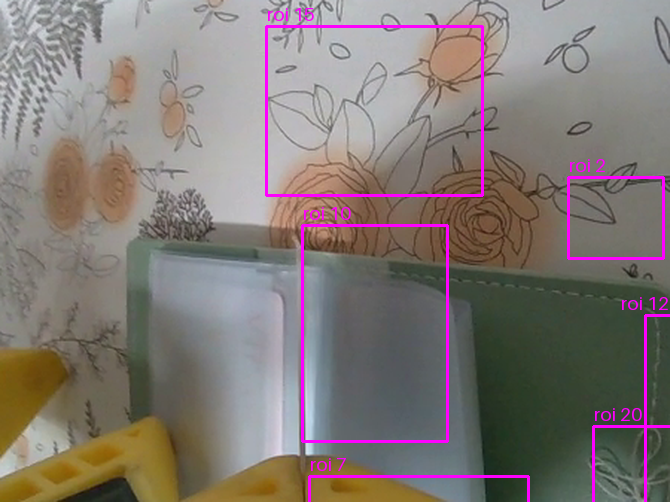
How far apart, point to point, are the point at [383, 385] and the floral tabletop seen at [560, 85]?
Around 6.8 cm

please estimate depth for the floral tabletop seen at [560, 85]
Around 11.6 cm

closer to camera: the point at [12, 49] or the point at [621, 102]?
The point at [621, 102]

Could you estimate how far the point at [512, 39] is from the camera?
Around 12.2 cm

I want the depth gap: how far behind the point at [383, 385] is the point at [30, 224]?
Around 14.6 cm

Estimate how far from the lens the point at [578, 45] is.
Around 11.4 cm

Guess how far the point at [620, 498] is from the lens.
Around 10.7 cm

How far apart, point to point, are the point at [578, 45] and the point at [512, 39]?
Around 1.3 cm

